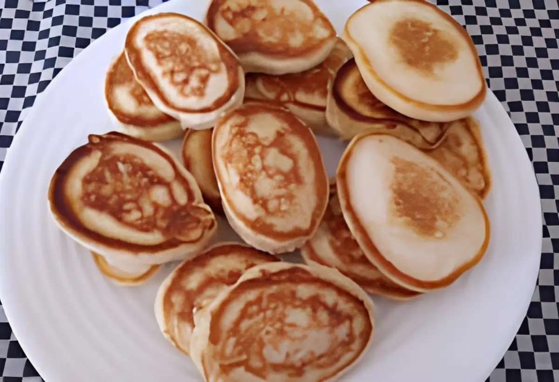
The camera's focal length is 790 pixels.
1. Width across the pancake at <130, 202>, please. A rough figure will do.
57 mm
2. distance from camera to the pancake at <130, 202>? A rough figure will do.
356 mm
